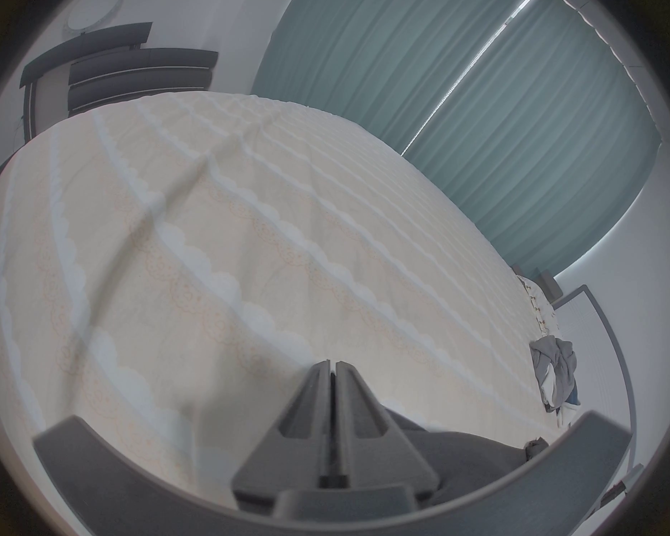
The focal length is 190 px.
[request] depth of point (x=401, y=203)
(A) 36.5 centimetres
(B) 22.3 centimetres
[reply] A
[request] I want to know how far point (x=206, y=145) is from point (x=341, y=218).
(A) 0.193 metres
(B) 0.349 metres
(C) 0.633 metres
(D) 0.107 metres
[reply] A
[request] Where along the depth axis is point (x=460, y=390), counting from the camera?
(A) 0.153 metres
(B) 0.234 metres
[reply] A
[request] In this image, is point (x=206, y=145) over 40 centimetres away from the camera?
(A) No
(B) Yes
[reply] A
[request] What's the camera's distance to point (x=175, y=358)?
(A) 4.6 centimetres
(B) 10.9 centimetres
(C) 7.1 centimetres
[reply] C
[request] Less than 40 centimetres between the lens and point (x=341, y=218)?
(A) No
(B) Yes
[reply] B
